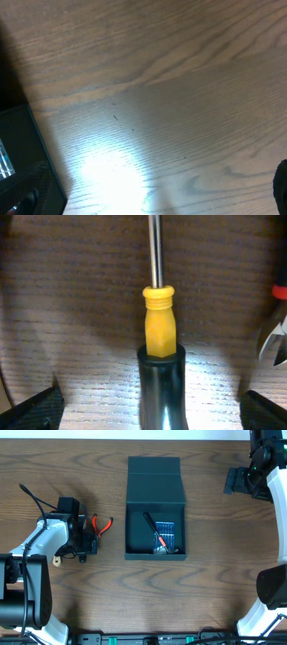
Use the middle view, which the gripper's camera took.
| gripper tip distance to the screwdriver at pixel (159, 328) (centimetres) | 4.1 |
